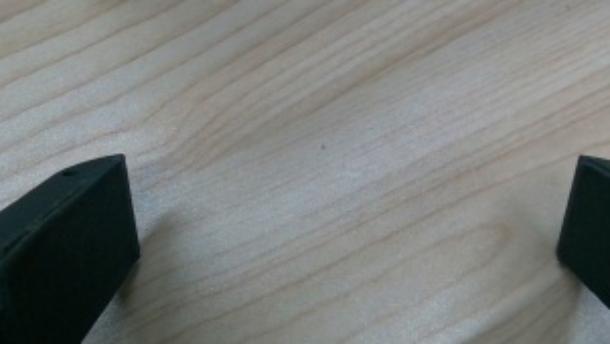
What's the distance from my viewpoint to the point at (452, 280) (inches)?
3.7 inches

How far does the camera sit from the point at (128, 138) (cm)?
10.7 centimeters

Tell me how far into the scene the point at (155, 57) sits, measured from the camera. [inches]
4.6 inches

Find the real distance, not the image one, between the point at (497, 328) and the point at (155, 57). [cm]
10.5 centimeters

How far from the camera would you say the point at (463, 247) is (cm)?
9.6 centimeters

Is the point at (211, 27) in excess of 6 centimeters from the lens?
yes

